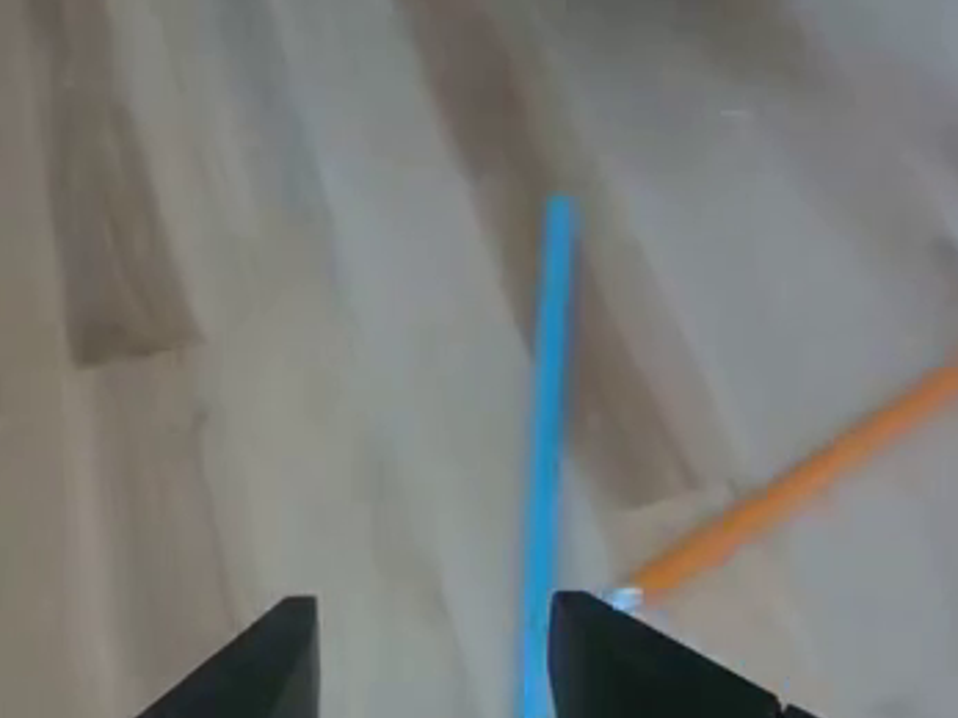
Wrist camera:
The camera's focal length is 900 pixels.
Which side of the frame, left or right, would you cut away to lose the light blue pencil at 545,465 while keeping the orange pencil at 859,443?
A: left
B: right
A
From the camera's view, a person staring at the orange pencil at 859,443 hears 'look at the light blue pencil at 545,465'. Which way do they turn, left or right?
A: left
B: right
A
